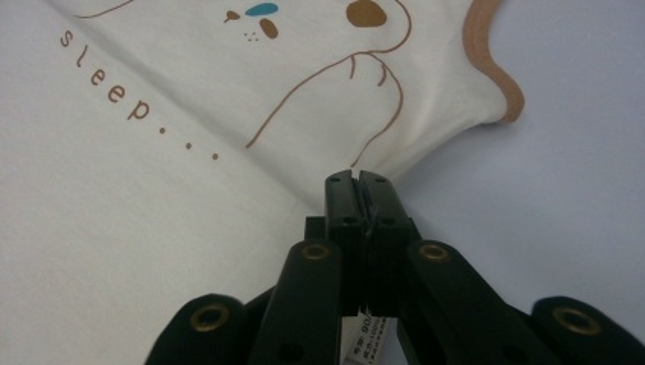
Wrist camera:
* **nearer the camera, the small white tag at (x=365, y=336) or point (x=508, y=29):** the small white tag at (x=365, y=336)
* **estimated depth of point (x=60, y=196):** 104 mm
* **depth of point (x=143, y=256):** 95 mm
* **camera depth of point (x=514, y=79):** 149 mm
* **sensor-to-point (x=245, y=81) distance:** 148 mm
